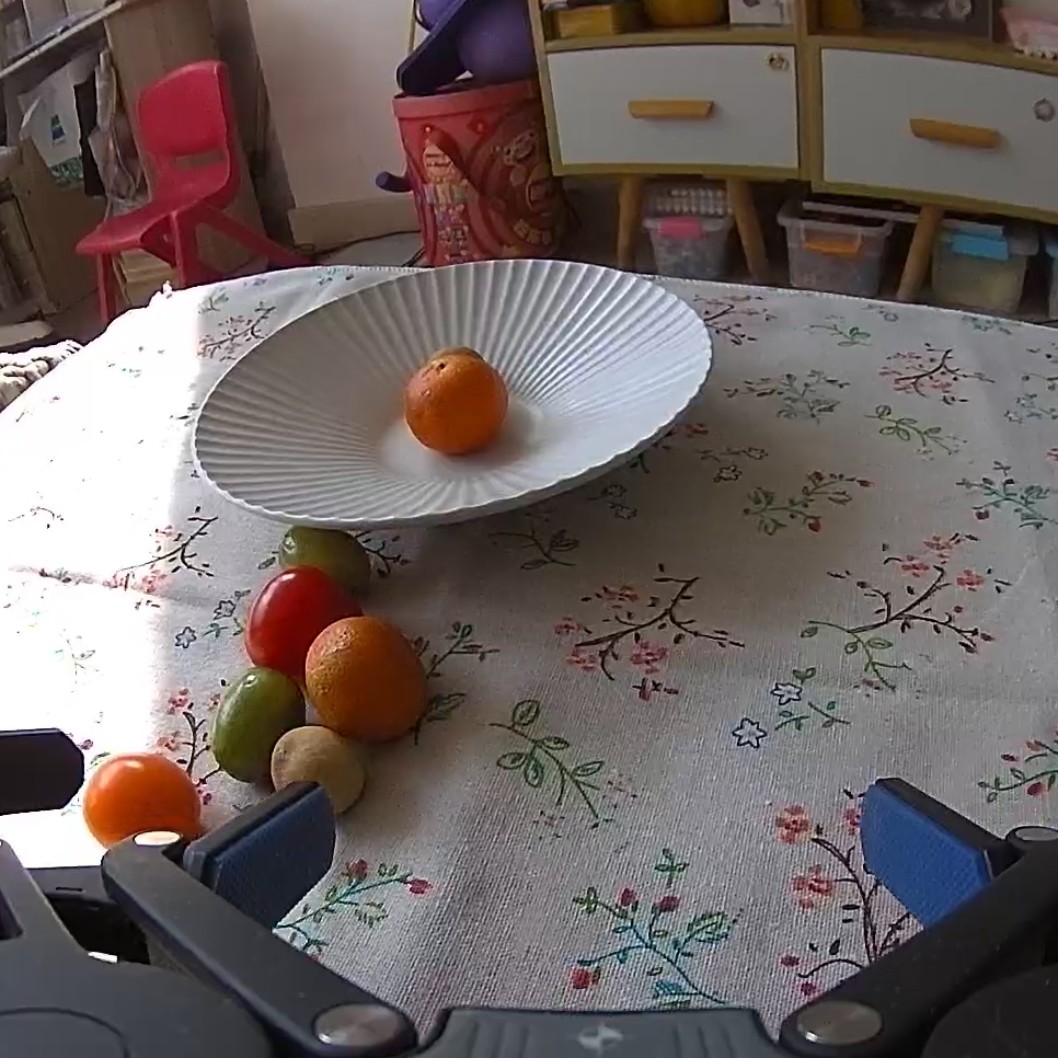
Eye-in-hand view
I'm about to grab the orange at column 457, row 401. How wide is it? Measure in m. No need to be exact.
0.04
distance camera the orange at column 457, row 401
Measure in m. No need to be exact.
0.31
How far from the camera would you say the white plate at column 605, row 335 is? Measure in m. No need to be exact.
0.35
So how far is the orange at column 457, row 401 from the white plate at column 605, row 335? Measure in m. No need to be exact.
0.08
